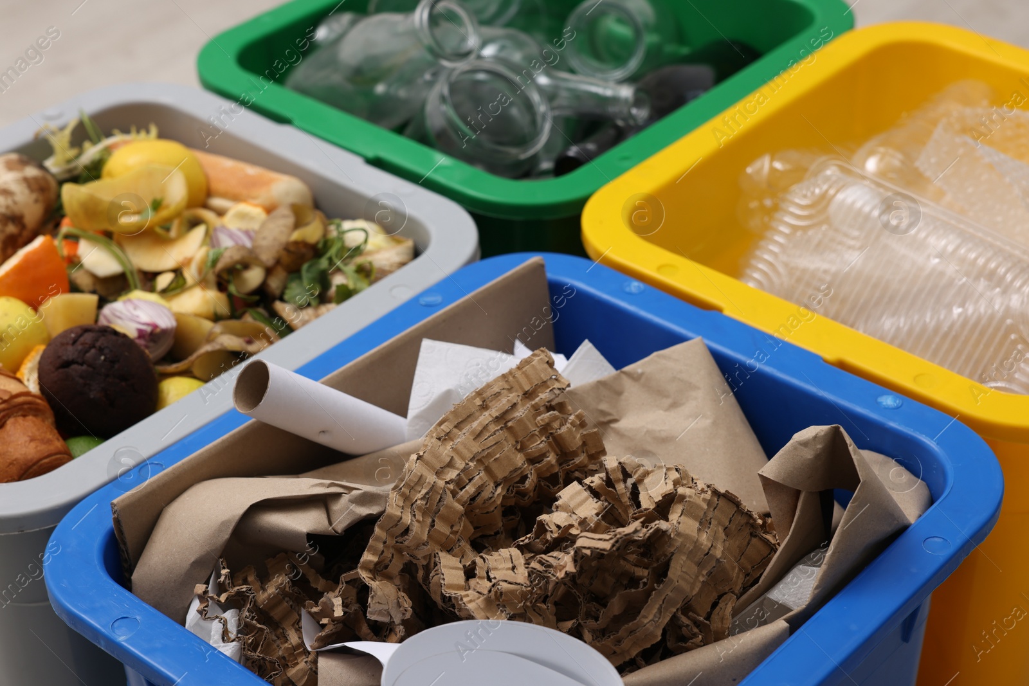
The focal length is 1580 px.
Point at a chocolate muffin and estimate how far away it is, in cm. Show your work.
Location: (97, 380)
Opposite edges: (44, 352), (152, 411)
Apparent size = sqrt((152 - 44)**2 + (411 - 352)**2) = 123 px
Actual size ~ 8.2 cm
Distance from the camera = focal length * actual size / apparent size = 1580 * 8.2 / 123 = 105.3 cm
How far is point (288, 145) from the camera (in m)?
1.278
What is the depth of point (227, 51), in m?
1.419
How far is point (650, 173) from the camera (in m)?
1.180
